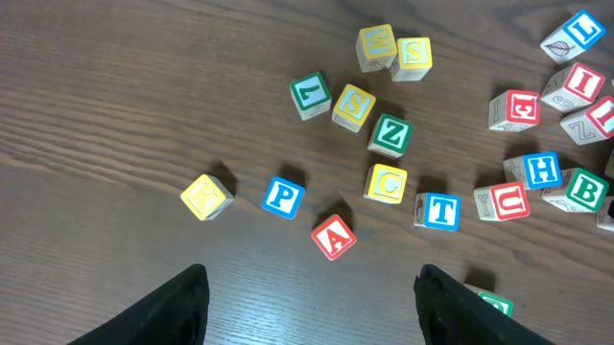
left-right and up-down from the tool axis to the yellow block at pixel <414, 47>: right 10 cm and up 5 cm
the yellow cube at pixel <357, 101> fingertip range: 22 cm
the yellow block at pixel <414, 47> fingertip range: 26 cm
